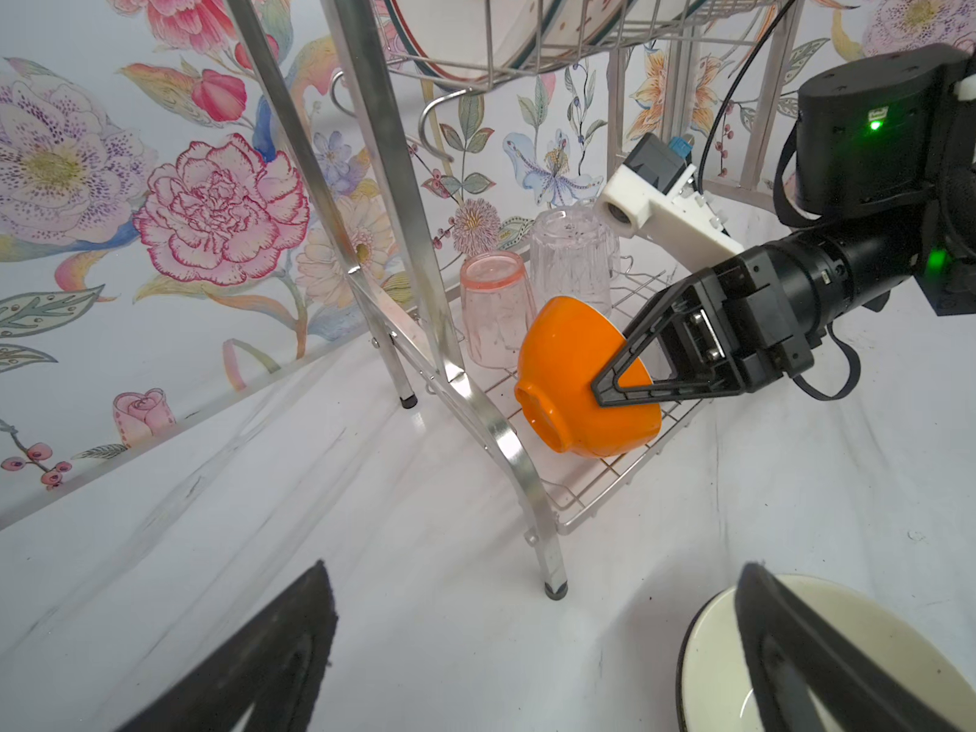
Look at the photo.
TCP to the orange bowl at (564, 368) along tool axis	0.163 m
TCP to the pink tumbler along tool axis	0.263 m
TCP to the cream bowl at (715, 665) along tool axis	0.064 m
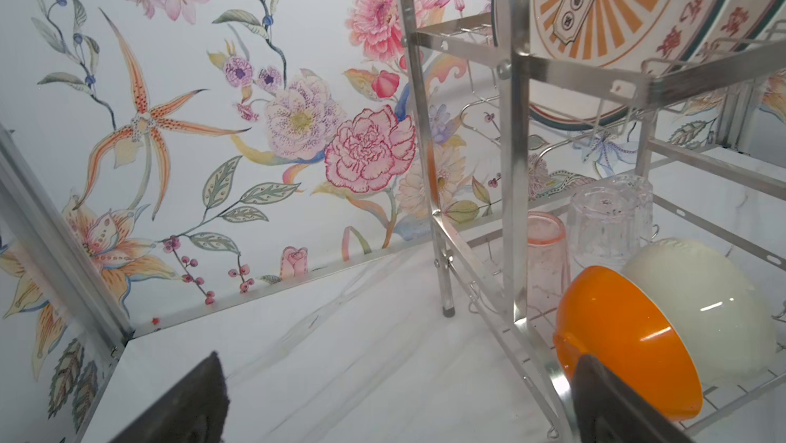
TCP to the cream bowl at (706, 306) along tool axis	0.131 m
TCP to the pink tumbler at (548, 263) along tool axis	0.230 m
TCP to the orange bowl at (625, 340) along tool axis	0.116 m
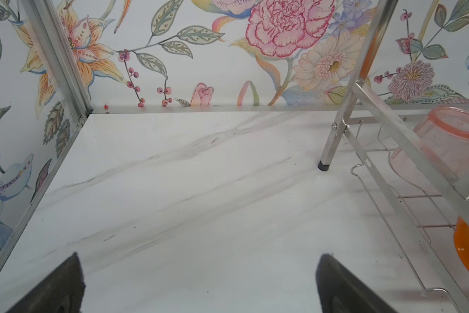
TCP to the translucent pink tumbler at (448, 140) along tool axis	0.166 m
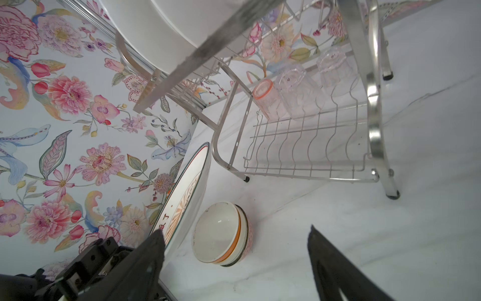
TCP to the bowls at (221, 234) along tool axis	0.196 m
